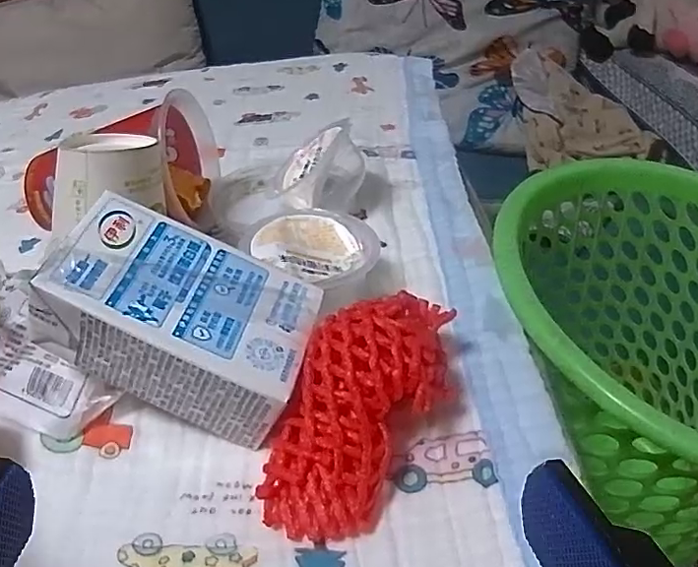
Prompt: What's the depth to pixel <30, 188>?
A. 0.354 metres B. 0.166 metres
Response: A. 0.354 metres

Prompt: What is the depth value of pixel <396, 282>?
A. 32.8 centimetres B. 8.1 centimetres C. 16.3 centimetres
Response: A. 32.8 centimetres

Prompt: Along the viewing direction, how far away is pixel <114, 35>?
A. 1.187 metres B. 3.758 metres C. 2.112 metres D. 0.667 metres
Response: A. 1.187 metres

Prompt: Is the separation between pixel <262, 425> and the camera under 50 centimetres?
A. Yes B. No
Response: A. Yes

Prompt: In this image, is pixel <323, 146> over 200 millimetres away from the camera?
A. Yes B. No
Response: A. Yes

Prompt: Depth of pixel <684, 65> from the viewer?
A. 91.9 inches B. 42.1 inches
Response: B. 42.1 inches

